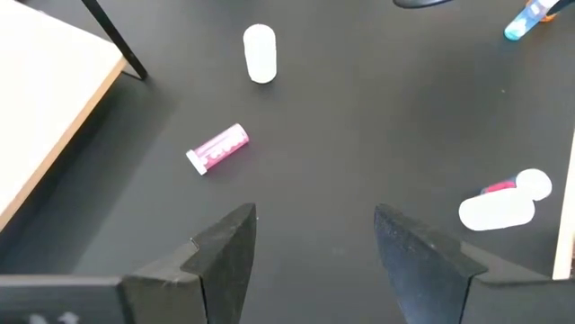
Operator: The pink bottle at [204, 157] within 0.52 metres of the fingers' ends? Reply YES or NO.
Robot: YES
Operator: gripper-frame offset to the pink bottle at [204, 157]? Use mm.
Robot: 98 millimetres to the left, 38 millimetres down and 184 millimetres forward
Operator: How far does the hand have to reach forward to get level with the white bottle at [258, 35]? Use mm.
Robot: 218 millimetres
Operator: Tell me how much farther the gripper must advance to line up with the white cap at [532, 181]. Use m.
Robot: 0.139 metres
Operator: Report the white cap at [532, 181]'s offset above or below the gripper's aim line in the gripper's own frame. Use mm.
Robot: 45 millimetres down
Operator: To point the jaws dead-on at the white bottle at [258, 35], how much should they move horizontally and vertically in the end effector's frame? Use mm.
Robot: 42 millimetres to the left and 78 millimetres up
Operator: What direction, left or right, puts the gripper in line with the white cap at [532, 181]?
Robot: right
